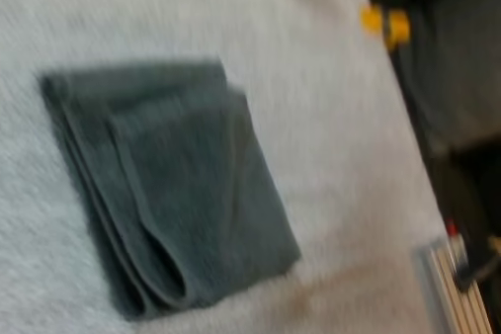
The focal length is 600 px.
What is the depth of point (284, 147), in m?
0.43
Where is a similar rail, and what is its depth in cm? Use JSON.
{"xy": [461, 316], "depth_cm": 52.8}
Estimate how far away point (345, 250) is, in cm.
45.2
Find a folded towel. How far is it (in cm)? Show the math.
Position in the image: (176, 198)
Edge pixels: (130, 64), (230, 294)
Size in the image = sqrt((230 - 130)^2 + (294 - 64)^2) = 251 px
Physical size: about 14.3 cm
Distance = focal length * physical size / size in the image = 600 * 14.3 / 251 = 34.2 cm
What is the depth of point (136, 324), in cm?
30.5
